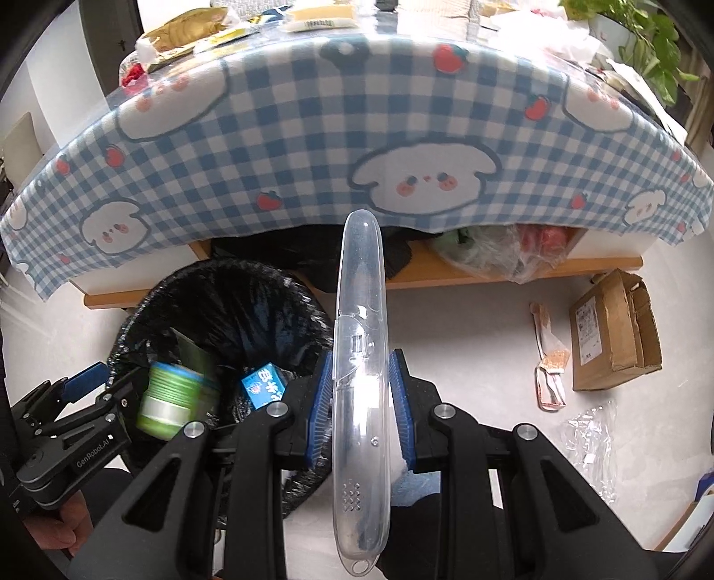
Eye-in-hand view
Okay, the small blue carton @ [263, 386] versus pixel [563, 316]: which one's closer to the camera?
The small blue carton @ [263, 386]

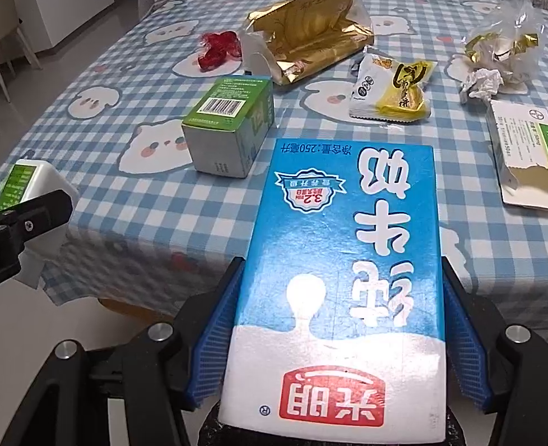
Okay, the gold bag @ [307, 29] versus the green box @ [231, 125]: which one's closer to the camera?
The green box

